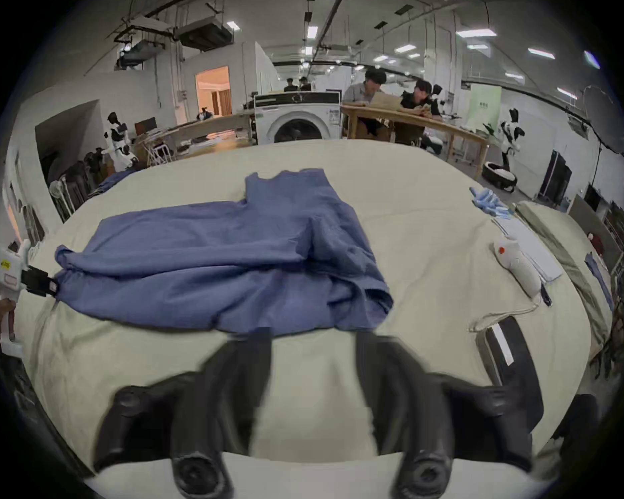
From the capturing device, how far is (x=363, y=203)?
333 millimetres

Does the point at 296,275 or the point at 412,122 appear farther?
the point at 412,122

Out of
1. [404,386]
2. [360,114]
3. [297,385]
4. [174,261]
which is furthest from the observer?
[360,114]

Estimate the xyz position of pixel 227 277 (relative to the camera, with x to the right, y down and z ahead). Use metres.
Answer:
(-0.088, 0.029, 0.185)

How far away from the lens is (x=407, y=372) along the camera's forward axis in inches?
2.57

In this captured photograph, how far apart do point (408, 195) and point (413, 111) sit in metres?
1.81

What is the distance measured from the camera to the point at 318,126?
114.4 cm

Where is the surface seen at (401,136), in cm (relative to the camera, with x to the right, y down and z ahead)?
(98.7, -123.6, 169.5)

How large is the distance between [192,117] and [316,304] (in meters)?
6.92

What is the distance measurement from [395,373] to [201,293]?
0.588 ft

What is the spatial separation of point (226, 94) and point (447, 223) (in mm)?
6869

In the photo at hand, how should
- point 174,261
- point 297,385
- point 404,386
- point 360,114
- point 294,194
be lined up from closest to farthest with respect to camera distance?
1. point 404,386
2. point 297,385
3. point 174,261
4. point 294,194
5. point 360,114

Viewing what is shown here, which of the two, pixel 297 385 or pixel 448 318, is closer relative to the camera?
pixel 297 385

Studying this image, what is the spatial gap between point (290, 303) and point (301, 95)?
1.33 metres

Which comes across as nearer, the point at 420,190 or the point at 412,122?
the point at 420,190

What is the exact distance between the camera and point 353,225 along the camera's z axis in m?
0.24

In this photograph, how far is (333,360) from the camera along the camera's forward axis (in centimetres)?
14.6

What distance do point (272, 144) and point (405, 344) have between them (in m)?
0.87

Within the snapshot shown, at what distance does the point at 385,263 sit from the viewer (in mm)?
225

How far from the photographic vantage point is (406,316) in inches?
6.78

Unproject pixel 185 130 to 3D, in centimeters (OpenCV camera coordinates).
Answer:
(-97.5, -91.4, 105.8)

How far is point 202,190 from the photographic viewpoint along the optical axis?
1.318 feet

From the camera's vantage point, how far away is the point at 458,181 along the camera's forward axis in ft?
1.58
